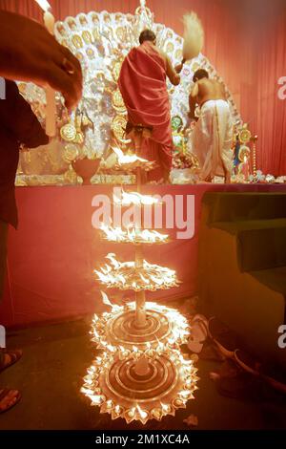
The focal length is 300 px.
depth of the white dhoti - 3.74 meters
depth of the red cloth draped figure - 2.75 meters
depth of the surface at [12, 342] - 1.98 meters
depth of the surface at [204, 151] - 3.86 meters
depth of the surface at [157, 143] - 2.88 meters
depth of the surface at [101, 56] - 5.14 meters
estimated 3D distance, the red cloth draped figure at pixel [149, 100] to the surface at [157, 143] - 0.40 meters
